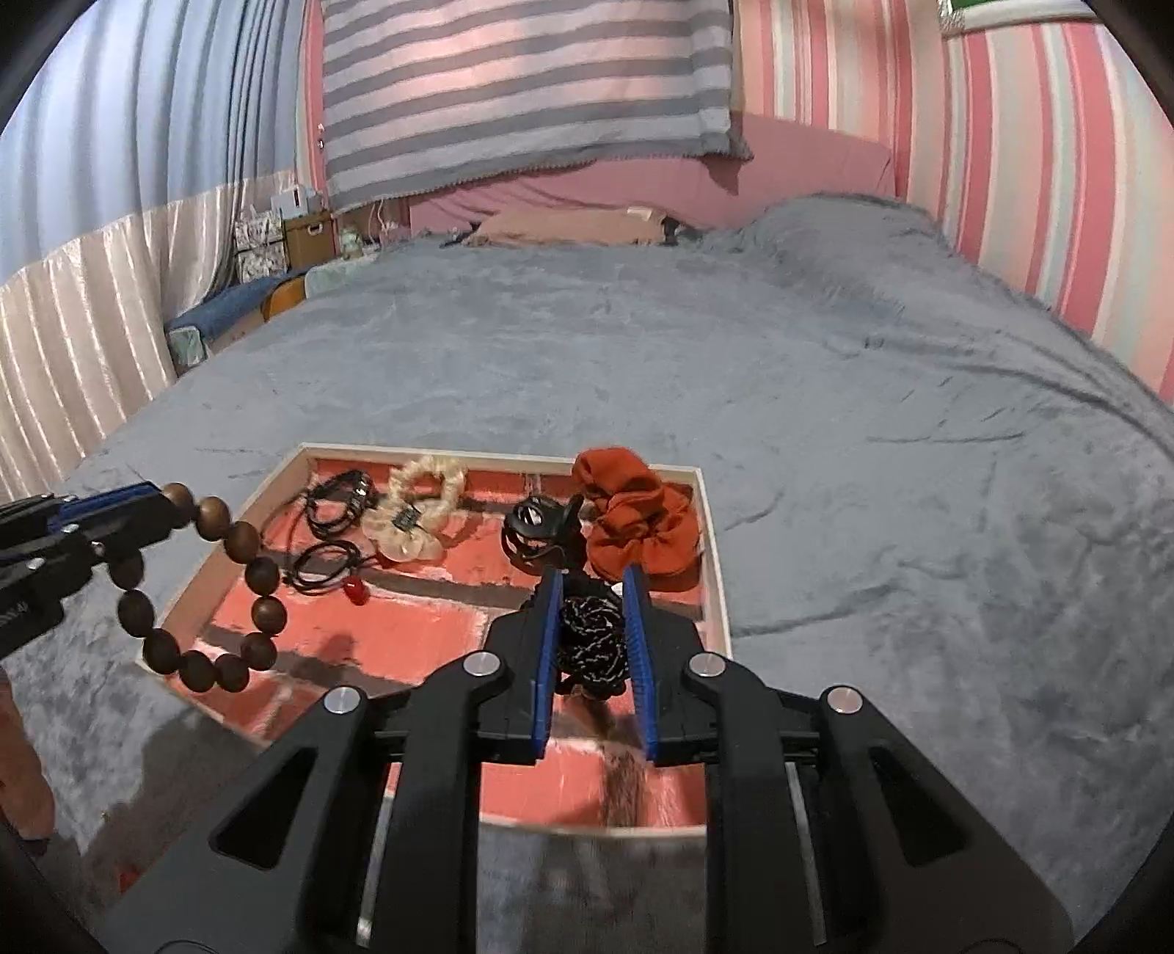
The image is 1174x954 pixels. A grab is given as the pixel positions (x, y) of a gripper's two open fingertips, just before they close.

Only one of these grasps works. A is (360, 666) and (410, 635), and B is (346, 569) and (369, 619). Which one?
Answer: B

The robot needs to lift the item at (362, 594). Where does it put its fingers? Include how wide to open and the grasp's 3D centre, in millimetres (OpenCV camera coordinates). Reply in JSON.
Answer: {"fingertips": [[333, 606], [379, 580]], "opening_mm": 37, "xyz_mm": [-147, 81, 256]}

